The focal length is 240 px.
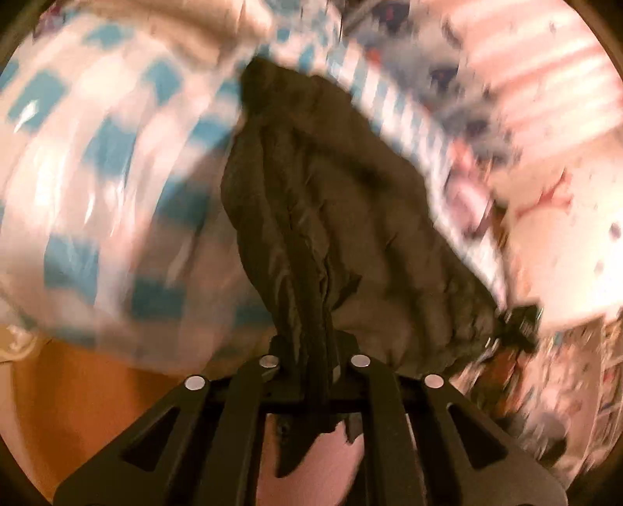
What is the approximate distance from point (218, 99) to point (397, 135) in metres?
0.692

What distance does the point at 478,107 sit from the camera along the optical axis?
94.0cm

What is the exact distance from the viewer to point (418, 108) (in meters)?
0.898

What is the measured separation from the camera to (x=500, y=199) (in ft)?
4.952

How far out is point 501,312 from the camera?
43.8 cm

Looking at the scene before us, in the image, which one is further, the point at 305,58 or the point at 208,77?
the point at 305,58

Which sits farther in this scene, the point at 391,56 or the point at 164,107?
the point at 391,56

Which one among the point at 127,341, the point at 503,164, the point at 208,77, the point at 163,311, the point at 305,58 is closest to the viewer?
the point at 127,341

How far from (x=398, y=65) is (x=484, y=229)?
92.6 centimetres

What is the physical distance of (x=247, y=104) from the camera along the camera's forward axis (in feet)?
0.905

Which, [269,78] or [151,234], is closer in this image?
[151,234]

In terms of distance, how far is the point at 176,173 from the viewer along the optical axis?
0.206m

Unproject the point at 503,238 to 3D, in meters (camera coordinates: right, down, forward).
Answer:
(1.335, -0.101, 1.253)

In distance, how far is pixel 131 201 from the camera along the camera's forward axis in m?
0.167

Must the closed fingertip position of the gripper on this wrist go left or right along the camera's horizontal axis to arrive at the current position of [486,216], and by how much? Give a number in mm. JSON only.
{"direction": "right", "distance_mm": 840}

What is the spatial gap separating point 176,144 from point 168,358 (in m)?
0.214

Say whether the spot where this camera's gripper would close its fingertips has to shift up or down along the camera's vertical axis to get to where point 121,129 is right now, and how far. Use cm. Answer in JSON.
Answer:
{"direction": "up", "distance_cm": 14.7}

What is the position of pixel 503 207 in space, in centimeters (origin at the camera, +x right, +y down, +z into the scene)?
(159.1, -37.6, 146.8)

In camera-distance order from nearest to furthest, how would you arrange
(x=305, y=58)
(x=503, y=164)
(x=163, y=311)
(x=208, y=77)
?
(x=163, y=311), (x=208, y=77), (x=305, y=58), (x=503, y=164)

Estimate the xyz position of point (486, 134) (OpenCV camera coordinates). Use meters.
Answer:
(1.189, -0.795, 1.136)

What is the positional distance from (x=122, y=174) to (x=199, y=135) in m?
0.109

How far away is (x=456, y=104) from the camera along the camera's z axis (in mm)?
998

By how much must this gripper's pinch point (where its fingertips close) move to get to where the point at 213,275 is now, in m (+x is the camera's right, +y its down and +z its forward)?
(-0.092, -0.013, 0.088)

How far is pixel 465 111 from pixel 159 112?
59.84 inches

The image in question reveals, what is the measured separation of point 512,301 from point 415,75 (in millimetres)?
1382

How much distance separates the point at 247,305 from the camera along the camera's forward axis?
23.6 cm

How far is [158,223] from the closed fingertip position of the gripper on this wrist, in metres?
0.162
